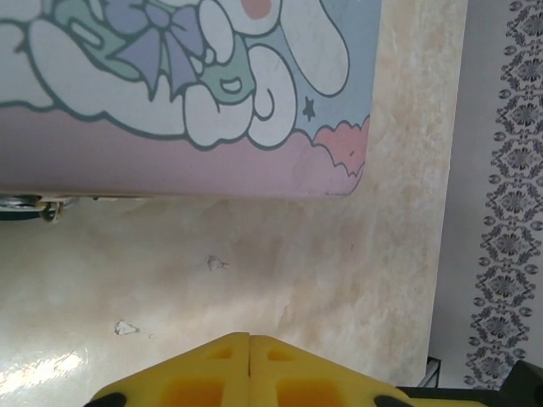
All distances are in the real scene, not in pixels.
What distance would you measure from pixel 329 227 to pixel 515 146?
422 mm

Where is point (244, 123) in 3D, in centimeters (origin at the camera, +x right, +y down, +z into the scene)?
(-0.6, -1.6, 7.9)

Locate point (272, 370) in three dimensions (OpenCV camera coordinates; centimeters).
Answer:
(0.0, 3.1, 7.2)

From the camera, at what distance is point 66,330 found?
128 millimetres

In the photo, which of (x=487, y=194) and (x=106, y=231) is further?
(x=487, y=194)

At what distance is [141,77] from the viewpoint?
5.9 centimetres

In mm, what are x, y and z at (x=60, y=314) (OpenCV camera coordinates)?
(-71, 37, 126)

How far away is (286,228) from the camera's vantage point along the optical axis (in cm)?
23.2

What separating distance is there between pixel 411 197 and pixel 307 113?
34.6 cm

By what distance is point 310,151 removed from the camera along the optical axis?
0.101 m

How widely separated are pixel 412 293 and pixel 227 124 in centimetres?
43.3

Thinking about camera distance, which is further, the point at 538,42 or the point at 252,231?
the point at 538,42

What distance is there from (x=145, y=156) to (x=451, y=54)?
513 mm

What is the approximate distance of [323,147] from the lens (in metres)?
0.106

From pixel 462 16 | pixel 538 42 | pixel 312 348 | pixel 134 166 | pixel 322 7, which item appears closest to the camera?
pixel 134 166

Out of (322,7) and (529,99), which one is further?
(529,99)

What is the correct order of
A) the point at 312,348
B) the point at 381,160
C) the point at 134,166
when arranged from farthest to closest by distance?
1. the point at 381,160
2. the point at 312,348
3. the point at 134,166

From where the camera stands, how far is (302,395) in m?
0.073

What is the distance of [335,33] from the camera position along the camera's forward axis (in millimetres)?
105

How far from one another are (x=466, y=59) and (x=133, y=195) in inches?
25.44

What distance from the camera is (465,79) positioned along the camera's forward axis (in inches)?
23.29

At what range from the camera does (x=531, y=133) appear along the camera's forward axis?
551 mm

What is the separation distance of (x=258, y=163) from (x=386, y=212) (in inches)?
11.78
